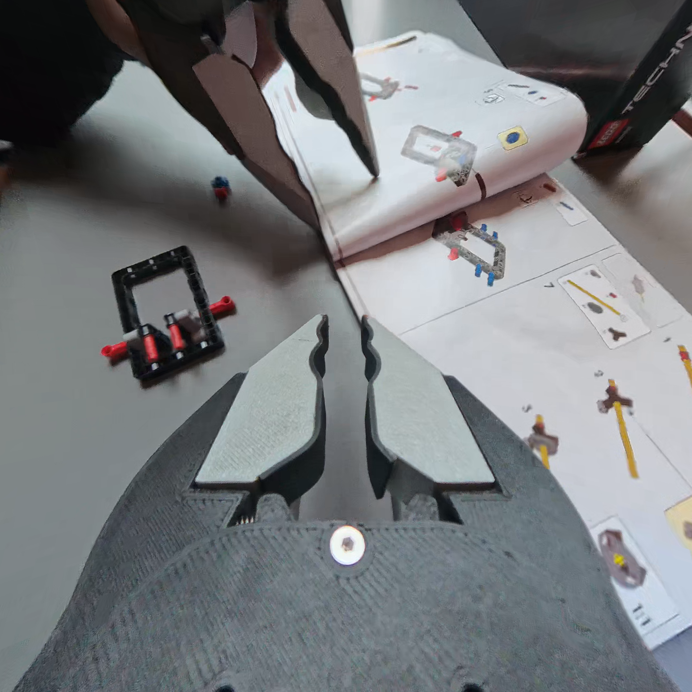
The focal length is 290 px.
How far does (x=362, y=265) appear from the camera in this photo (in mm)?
207

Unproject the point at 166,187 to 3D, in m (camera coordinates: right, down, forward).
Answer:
(-0.154, -0.136, 0.249)

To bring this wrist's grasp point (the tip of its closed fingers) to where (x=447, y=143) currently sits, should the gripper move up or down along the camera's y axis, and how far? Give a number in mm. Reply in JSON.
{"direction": "up", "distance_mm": 133}

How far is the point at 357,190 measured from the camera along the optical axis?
0.213 m

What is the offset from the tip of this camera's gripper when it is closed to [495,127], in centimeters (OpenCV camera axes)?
(10.4, -13.7, 4.8)

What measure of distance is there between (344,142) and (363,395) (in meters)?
0.213

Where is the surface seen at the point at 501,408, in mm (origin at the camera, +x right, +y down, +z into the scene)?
(90, 36, 169)

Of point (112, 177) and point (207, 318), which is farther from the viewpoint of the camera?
point (112, 177)

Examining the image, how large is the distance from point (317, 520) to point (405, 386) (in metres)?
0.107

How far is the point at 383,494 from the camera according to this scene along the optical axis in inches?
5.88

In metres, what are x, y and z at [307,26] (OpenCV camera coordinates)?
(-0.020, -0.166, 0.151)

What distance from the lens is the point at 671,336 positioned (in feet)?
0.594

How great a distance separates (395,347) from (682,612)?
186 mm

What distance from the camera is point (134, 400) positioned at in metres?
0.181

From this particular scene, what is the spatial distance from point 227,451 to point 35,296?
0.829ft

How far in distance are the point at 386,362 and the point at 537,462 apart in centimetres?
5.0

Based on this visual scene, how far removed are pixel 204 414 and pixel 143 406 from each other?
134 millimetres

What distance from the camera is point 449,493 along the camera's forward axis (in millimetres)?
63

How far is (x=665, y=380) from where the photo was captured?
17.1cm

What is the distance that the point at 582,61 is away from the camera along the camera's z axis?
222 millimetres

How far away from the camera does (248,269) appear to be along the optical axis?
21.5 cm

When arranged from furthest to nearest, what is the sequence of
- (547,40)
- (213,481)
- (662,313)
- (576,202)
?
(547,40), (576,202), (662,313), (213,481)

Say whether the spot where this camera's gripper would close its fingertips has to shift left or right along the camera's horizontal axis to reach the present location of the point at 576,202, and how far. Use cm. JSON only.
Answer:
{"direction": "right", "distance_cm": 17.7}

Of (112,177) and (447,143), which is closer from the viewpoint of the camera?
(447,143)

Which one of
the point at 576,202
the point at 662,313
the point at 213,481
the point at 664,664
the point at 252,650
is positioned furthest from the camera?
the point at 576,202

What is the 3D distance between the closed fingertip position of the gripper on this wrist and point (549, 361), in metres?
0.130

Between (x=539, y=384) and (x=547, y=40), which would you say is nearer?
(x=539, y=384)
